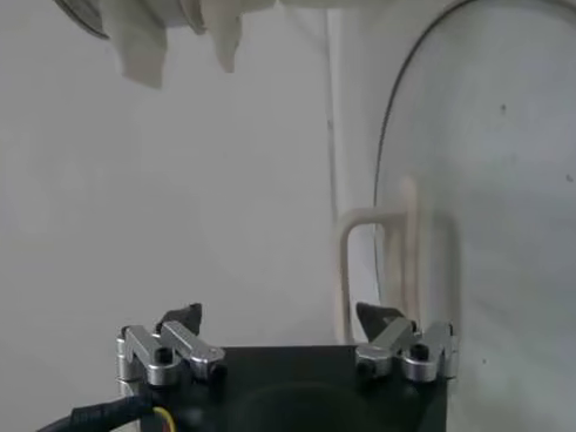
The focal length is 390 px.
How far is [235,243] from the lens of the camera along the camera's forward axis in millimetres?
600

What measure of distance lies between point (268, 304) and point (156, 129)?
0.322 m

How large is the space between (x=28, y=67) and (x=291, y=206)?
17.16 inches

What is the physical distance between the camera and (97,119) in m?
0.552

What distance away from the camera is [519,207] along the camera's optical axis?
17.4 cm

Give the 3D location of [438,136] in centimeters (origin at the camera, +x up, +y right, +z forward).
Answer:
(4.8, 9.1, 24.2)

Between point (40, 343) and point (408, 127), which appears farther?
point (40, 343)

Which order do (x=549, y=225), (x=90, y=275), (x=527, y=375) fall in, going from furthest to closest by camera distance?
(x=90, y=275)
(x=527, y=375)
(x=549, y=225)

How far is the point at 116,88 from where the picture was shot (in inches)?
21.53

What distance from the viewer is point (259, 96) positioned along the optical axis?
56.3 centimetres

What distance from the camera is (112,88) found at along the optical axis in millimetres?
546

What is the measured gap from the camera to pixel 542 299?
0.541ft

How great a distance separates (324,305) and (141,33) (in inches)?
19.34

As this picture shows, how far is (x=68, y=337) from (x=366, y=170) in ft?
1.794

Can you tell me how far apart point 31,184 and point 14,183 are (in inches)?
1.00

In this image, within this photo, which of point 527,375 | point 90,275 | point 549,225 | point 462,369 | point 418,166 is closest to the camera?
point 549,225

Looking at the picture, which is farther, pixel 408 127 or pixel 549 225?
pixel 408 127

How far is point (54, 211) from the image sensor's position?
22.49 inches

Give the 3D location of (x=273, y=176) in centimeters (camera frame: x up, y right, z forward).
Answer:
(5.9, -2.3, 58.4)

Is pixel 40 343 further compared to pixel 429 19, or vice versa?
pixel 40 343

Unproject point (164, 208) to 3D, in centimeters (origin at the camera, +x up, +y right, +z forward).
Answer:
(1.2, -19.1, 58.3)

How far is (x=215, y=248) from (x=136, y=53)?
394mm

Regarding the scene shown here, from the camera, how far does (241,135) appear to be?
0.571 m
